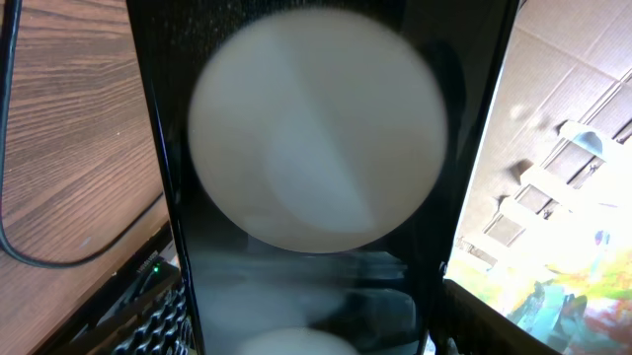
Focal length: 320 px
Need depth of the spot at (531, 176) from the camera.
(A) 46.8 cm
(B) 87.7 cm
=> B
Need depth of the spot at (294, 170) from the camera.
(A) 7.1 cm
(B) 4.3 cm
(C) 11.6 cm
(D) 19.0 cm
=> A
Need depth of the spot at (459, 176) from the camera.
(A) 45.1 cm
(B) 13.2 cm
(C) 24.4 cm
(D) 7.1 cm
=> D
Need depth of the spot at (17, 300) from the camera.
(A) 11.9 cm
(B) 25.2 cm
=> B
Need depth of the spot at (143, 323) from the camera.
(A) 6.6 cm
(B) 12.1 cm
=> A
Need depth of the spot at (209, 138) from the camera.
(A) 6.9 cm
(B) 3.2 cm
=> A
